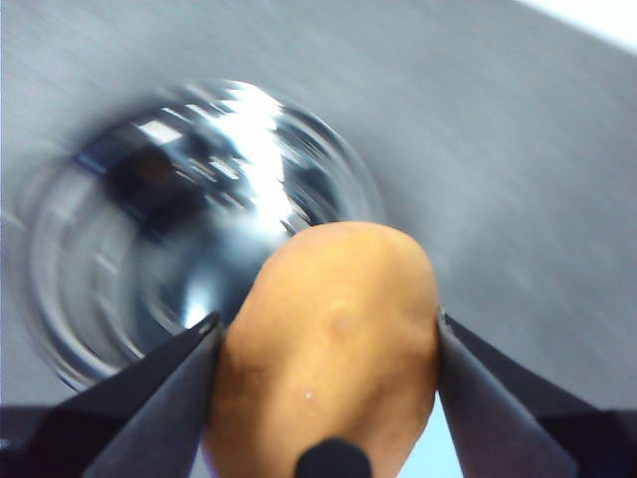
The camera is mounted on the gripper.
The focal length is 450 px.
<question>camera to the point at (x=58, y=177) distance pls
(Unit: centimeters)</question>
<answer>Estimated at 31.7 cm.</answer>
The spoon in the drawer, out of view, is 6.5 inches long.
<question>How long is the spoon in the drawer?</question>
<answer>6.5 inches</answer>
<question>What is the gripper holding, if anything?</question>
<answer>An orange-brown, potato-like object</answer>
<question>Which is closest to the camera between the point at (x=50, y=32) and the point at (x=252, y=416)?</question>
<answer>The point at (x=252, y=416) is in front.</answer>
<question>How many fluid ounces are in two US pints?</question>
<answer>32 fluid ounces</answer>
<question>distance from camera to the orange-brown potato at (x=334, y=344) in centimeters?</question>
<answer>Around 9.6 cm.</answer>
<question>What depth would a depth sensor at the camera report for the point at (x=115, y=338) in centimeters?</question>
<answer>Looks like 31.9 cm.</answer>
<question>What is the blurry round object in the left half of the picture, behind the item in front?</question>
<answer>A shiny metal bowl or pan</answer>
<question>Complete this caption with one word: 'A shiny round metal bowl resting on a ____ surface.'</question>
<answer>Gray</answer>
